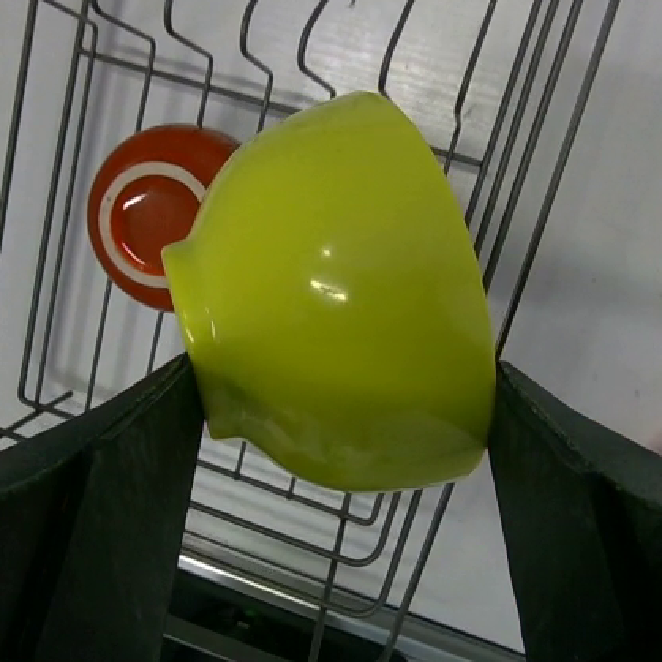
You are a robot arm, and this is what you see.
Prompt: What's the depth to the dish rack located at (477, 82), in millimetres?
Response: Around 297 mm

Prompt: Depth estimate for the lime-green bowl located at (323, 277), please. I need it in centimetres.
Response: Around 12.5 cm

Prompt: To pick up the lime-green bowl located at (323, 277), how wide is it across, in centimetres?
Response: Around 6.5 cm

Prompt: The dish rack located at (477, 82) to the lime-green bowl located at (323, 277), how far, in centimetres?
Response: Around 20.7 cm

